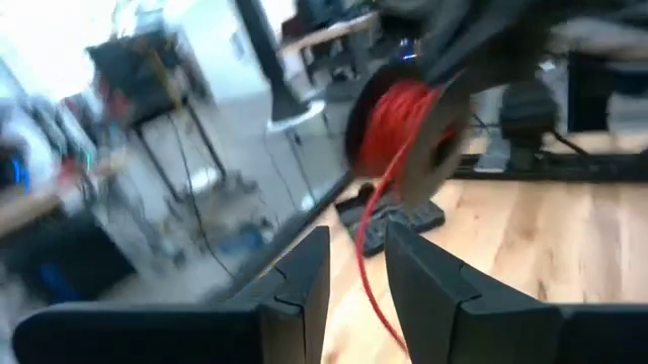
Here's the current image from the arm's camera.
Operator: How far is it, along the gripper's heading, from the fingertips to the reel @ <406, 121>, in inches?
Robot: 2.2
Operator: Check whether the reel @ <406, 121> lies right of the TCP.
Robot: yep
